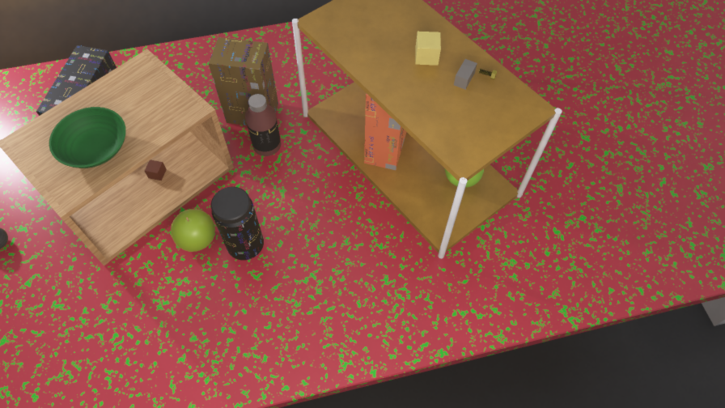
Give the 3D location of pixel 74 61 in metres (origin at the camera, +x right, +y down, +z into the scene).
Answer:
(-0.542, -0.269, 1.115)

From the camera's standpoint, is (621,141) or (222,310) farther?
(621,141)

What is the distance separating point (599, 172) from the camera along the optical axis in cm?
111.2

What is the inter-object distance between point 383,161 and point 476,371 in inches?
34.14

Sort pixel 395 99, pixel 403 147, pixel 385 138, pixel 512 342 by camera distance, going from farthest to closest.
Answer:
1. pixel 403 147
2. pixel 385 138
3. pixel 512 342
4. pixel 395 99

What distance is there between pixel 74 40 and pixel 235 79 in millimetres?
599

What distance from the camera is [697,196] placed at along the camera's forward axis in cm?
108.9

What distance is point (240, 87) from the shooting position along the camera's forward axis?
3.475 ft

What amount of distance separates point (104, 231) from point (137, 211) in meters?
0.06

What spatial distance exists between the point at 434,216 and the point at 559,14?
610 mm

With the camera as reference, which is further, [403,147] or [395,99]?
[403,147]

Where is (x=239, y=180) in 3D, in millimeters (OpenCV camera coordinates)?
(-228, -44, 1096)

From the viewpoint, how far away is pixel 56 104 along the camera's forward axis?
3.487 feet

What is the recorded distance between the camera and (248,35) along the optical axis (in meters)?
1.28

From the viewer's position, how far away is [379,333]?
954 millimetres

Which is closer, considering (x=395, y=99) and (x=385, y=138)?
(x=395, y=99)

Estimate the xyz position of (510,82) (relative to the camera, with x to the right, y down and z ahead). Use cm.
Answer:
(22.5, -18.5, 90.2)

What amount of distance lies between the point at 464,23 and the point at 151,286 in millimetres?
850

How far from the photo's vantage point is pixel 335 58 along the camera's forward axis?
922mm

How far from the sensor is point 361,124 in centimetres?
115.0

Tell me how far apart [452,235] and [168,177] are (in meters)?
0.53

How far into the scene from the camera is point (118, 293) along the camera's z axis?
0.98 meters

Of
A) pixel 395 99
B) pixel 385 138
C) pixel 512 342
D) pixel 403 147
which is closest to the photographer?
pixel 395 99
